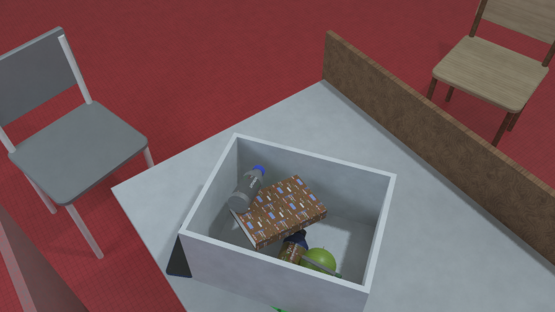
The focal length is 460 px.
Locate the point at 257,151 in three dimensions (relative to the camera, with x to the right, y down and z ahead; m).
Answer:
(-0.050, -0.010, 1.136)

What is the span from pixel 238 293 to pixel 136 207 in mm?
385

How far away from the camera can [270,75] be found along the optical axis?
9.575 feet

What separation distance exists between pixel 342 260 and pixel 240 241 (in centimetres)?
26.3

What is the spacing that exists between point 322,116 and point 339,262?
0.52 metres

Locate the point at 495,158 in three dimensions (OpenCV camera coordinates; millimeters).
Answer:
(535, 5, 1127)

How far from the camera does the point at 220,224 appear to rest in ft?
3.85

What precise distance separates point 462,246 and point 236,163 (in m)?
0.61

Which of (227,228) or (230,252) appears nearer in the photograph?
(230,252)

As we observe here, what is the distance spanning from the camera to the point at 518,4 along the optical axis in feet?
7.08

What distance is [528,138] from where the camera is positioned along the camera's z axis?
8.395ft

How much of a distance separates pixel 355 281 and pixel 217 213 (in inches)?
14.72

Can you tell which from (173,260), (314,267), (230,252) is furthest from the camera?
(173,260)

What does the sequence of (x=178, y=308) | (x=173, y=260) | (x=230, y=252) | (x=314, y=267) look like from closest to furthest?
(x=230, y=252), (x=314, y=267), (x=173, y=260), (x=178, y=308)

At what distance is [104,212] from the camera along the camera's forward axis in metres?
2.26

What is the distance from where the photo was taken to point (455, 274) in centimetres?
111.9

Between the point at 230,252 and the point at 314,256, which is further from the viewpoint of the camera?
the point at 314,256

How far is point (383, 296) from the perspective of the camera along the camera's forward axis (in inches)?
42.69

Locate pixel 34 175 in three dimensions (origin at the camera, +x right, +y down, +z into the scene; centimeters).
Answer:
(-96.8, 7.8, 182.7)

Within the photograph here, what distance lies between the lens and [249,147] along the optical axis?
113.3cm

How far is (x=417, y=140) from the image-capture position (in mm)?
1337

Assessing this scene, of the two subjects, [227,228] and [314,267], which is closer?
[314,267]

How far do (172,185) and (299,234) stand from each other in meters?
0.40
